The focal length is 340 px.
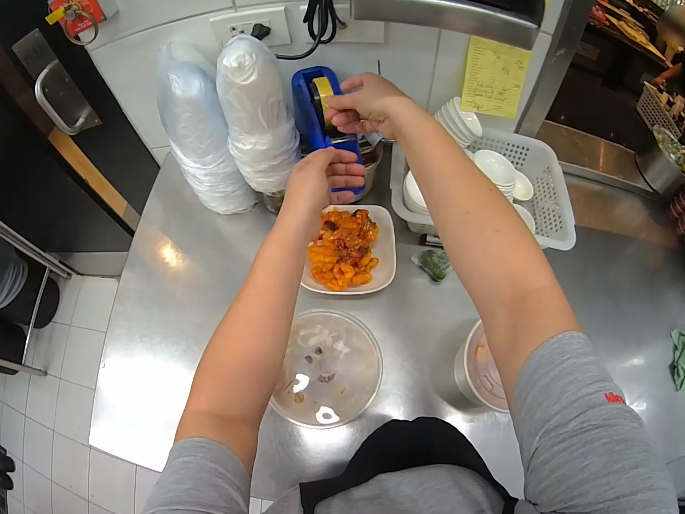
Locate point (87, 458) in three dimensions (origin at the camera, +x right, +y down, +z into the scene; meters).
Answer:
(-1.245, 0.974, 1.072)

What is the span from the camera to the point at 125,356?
0.47 metres

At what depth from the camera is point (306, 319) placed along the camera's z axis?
1.373 ft

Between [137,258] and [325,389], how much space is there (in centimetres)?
43.4

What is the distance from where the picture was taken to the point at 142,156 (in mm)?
689

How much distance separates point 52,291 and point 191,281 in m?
1.58

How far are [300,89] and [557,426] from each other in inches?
19.85

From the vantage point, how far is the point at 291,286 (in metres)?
0.33

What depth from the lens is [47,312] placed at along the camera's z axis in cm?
132.0

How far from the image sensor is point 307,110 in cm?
45.8

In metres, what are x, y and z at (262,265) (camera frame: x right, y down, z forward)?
(-0.076, 0.008, 0.315)

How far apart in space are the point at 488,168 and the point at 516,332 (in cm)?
32.4

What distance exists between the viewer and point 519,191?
22.90 inches

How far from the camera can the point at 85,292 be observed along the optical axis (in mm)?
1420

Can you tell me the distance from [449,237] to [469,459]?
0.628 feet

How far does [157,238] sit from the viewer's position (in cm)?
56.6

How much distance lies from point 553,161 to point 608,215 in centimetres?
24.8

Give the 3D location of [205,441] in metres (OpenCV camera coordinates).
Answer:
(-0.105, 0.144, 0.218)
